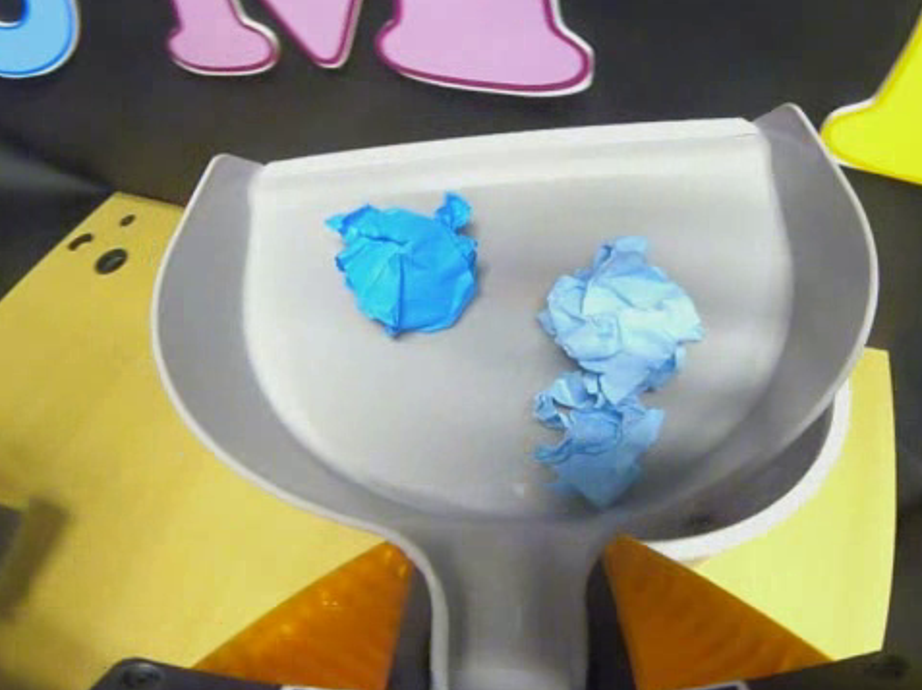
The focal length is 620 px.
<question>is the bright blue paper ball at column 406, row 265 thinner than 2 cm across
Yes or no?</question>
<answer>No</answer>
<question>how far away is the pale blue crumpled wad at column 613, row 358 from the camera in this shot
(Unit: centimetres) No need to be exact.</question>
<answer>16 cm</answer>
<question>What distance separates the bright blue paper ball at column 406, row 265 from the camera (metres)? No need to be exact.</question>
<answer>0.18 m</answer>
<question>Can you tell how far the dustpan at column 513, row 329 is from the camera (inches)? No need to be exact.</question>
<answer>7 in</answer>
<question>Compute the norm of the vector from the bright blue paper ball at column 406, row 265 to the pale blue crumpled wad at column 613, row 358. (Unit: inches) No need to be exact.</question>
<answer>3 in</answer>
